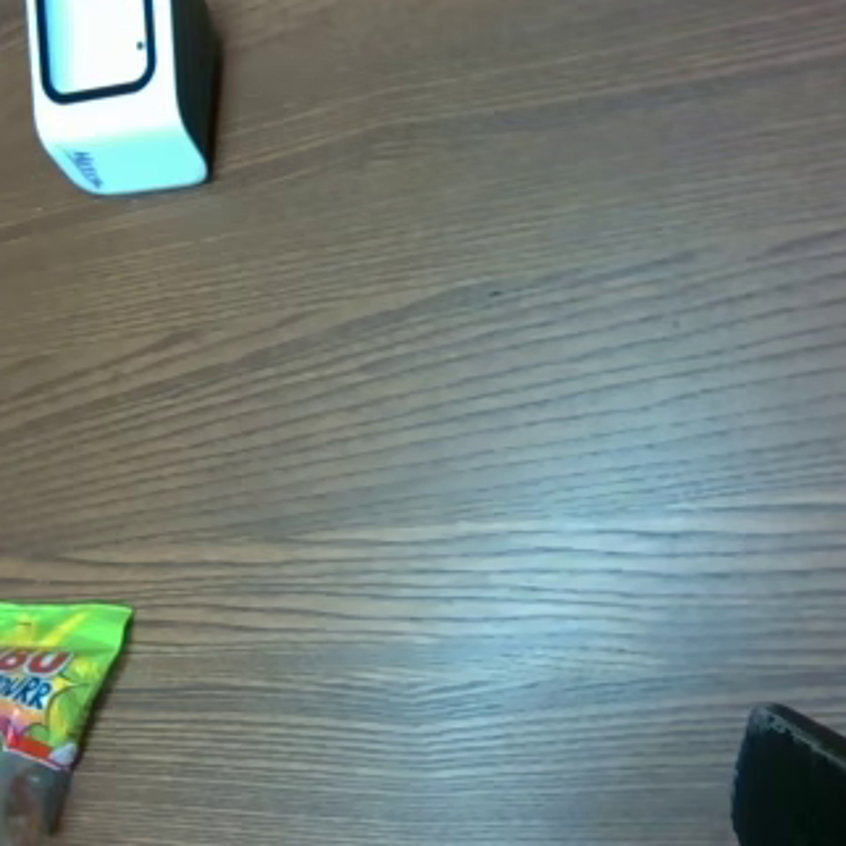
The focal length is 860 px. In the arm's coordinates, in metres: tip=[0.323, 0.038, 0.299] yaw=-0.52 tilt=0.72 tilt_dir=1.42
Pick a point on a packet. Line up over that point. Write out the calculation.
Packet: pixel (6, 663)
Where the gripper would land: (533, 668)
Error right in the image ~ -0.257 m
Error up in the image ~ 0.000 m
Image right, in the arm's axes = (cos(yaw), sin(yaw)) = (cos(-0.52), sin(-0.52)) = (0.868, -0.497)
Image up, in the arm's axes = (-sin(yaw), cos(yaw)) = (0.497, 0.868)
Move = error right * image right + error up * image up = -0.257 * (0.868, -0.497) + 0.000 * (0.497, 0.868) = (-0.223, 0.128) m
New position = tip + move = (0.323, 0.038) + (-0.223, 0.128) = (0.100, 0.166) m
Length of the move = sqrt((-0.223)**2 + 0.128**2) = 0.257 m
Already lined up (within 0.02 m)? 0.257 >= 0.02, so no
